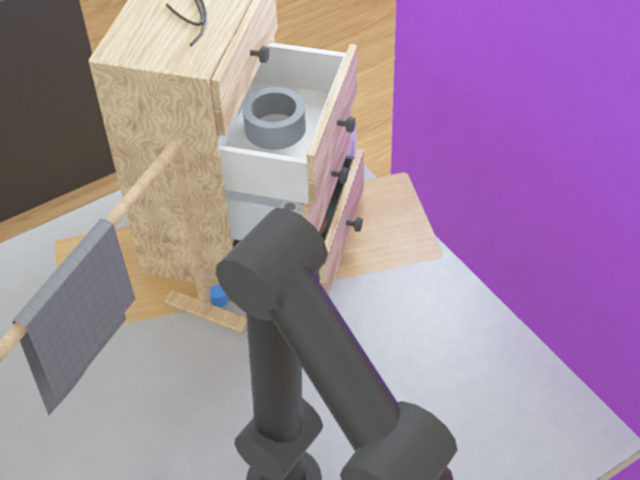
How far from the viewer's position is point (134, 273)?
1821mm

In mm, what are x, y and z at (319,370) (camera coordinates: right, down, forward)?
(-1, 137, 1058)

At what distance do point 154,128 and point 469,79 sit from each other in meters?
0.718

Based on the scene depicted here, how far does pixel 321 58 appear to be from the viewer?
171.3 cm

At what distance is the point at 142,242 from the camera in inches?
69.01

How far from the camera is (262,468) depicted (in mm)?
1397

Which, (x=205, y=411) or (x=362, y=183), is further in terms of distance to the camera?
(x=362, y=183)

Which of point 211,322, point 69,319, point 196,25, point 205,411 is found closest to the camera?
point 69,319

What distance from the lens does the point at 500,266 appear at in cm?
219.3

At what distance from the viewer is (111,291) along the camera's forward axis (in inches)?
54.90

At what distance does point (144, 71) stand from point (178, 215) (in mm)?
299

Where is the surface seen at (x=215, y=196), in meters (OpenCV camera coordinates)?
(-0.167, -0.070, 1.614)

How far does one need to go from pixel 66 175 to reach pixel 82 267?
1.795 m

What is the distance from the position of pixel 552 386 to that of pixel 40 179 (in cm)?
185.6

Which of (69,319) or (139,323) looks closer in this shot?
(69,319)

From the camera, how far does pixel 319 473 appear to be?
59.17 inches

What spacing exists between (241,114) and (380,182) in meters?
0.355

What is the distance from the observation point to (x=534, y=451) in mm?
1556

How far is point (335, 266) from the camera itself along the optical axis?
1.776 m

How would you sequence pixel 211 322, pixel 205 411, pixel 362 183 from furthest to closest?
1. pixel 362 183
2. pixel 211 322
3. pixel 205 411

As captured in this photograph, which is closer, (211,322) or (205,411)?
(205,411)

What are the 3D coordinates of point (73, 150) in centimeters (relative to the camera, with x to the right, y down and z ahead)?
(-73.0, -26.5, 298.6)

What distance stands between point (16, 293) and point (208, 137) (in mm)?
529
